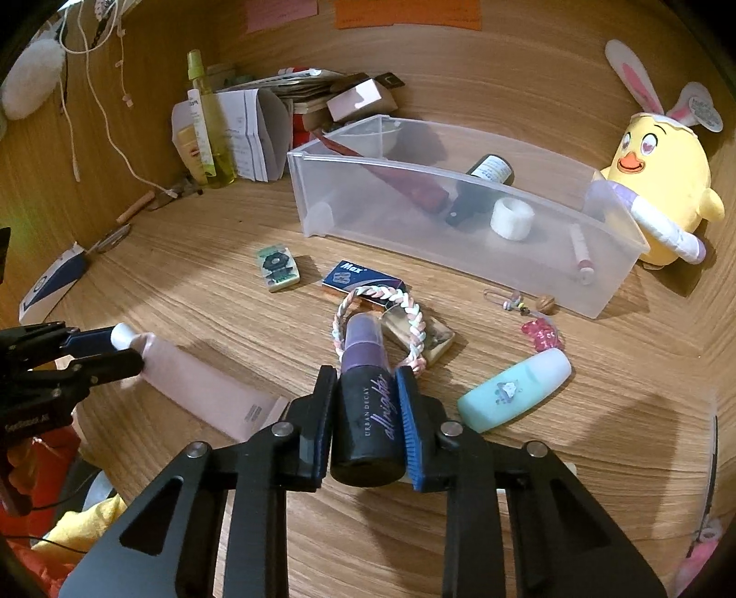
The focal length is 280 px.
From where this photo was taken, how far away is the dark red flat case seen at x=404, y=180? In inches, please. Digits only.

6.5

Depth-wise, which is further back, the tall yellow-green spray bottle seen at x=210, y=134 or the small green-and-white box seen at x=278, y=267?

tall yellow-green spray bottle

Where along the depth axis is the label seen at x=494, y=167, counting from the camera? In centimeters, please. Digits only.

22.5

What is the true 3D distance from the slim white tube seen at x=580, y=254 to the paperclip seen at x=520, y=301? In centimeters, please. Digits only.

5.7

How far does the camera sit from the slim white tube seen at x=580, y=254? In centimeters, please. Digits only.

13.8

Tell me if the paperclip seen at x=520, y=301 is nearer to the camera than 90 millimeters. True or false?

False

